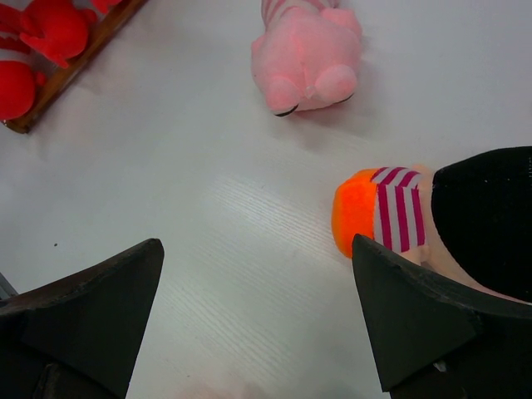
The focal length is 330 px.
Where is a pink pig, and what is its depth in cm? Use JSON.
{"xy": [305, 58], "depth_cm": 30.2}
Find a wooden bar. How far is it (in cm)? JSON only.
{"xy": [120, 12], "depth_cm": 52.0}
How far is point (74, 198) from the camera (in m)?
0.465
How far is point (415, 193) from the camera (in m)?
0.236
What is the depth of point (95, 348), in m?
0.091
